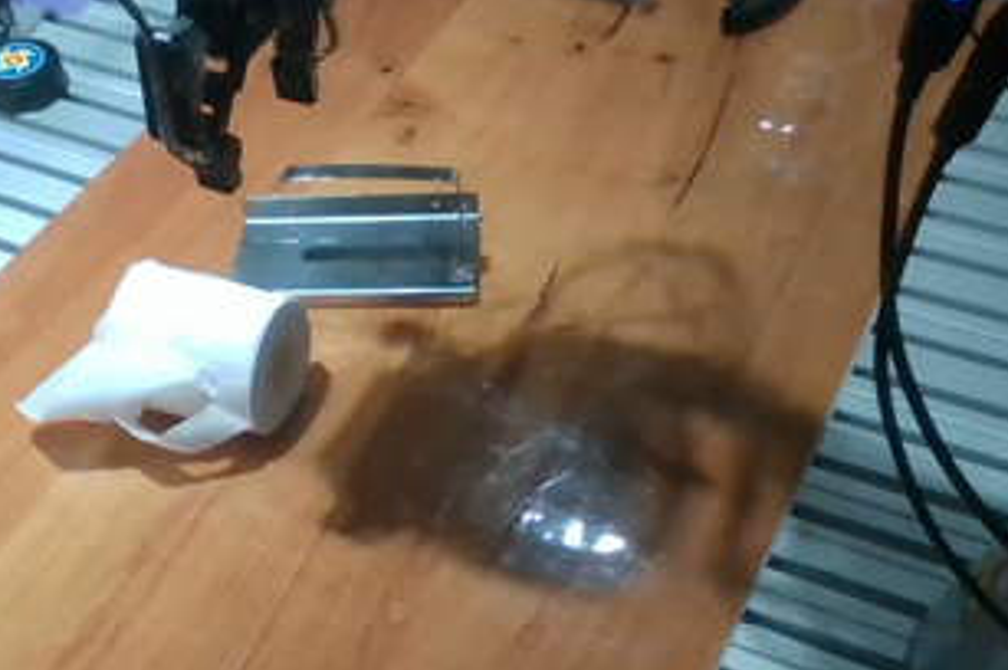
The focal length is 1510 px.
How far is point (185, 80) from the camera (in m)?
0.735
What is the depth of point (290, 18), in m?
0.797
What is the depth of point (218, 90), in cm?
76.7
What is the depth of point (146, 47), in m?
0.731
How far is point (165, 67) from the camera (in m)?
0.733
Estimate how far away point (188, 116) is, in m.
0.747
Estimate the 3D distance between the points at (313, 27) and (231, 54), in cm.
8.3
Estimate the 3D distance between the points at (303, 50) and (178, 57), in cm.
12.8
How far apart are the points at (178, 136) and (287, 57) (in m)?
0.117
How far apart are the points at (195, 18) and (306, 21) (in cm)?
9.3
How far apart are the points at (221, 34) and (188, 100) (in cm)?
4.0
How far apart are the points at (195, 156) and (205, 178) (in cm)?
1.6
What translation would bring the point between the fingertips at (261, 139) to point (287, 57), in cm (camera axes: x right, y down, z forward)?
1.4, -4.7, 0.7
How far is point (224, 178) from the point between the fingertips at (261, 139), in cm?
5.1
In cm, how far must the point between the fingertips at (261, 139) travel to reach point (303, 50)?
5.4
